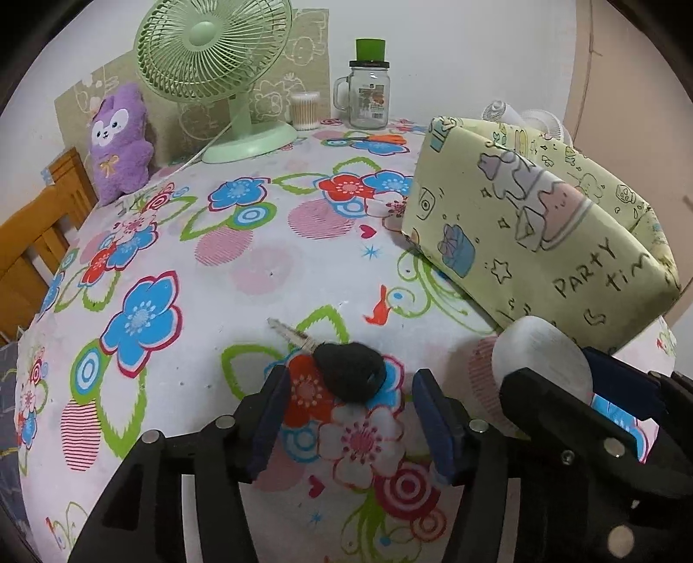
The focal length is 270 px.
**Along the viewing direction, how far away is the black-headed key at pixel (346, 374)?**
0.128 m.

**What's the range from the camera to the yellow patterned box at pixel (532, 234)?**
0.094 m.

**What's the z-distance of the white rounded case at pixel (537, 351) from the camera?**
0.081 m.

